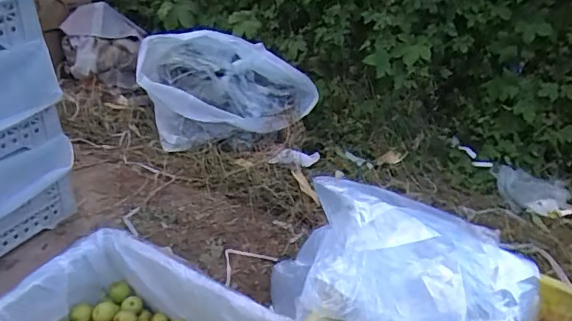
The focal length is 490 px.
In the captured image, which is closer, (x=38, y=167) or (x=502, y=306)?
(x=502, y=306)

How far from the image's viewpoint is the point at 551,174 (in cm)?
179.5

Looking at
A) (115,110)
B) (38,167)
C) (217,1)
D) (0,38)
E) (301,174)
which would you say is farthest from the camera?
(217,1)

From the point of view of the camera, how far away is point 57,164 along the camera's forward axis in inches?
47.55

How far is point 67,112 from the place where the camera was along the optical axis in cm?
164.0

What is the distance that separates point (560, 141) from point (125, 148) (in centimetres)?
151.4

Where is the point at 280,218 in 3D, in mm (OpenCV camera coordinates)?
(-15, 157, 1316)

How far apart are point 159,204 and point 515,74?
134.7cm

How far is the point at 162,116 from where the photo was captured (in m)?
1.573

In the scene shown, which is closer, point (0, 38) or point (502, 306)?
point (502, 306)

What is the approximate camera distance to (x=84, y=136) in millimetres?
1636

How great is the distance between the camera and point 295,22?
6.778 feet

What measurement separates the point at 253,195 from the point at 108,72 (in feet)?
2.811

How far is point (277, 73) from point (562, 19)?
997mm

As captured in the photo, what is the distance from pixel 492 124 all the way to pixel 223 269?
1194 mm

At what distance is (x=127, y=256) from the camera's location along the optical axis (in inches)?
33.42

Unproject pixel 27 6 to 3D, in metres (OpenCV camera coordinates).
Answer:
(-0.515, -0.308, 0.973)

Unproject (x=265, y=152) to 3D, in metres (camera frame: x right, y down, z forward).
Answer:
(-0.065, -0.024, 1.499)

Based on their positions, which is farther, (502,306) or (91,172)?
(91,172)

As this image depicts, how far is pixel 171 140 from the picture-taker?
62.82 inches

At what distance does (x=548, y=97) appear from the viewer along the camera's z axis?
1.705 metres

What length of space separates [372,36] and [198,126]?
0.744m

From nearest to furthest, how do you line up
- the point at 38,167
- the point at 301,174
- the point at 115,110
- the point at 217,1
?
1. the point at 38,167
2. the point at 301,174
3. the point at 115,110
4. the point at 217,1
